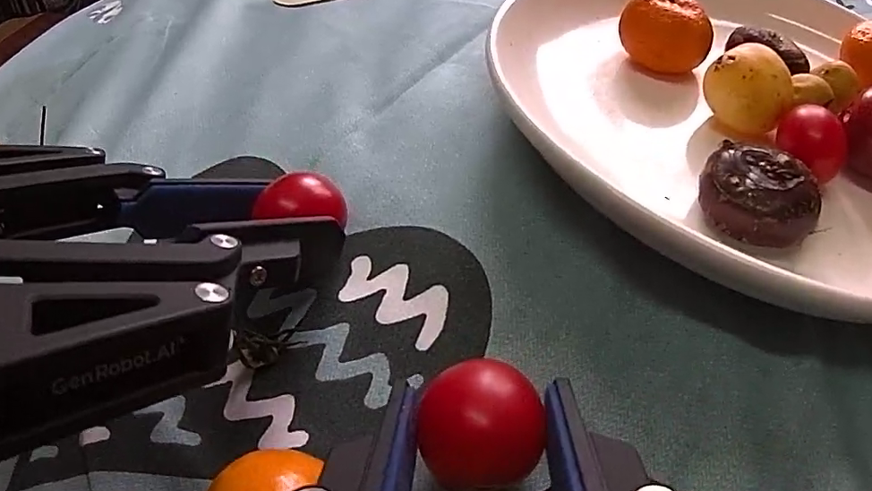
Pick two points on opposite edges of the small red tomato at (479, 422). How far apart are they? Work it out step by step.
Actual span: about 3.0 cm
Edges: (466, 361), (495, 490)
Span in pixels = sqrt((495 - 466)^2 + (490 - 361)^2) = 132 px
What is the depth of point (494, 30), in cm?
20.6
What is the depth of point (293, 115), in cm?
23.0
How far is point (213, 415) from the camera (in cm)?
13.7
